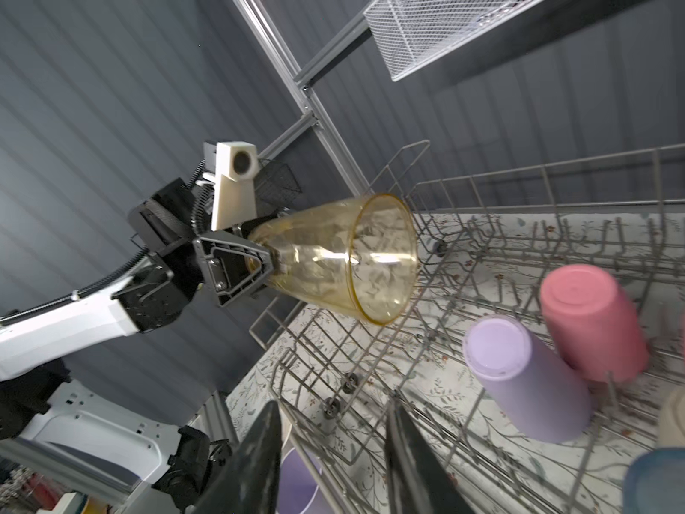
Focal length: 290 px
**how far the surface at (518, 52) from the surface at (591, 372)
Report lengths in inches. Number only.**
17.2

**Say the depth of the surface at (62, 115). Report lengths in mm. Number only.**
580

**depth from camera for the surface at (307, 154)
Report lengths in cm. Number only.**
89.0

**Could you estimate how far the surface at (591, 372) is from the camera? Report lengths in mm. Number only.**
307

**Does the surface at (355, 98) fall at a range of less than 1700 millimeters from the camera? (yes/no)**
yes

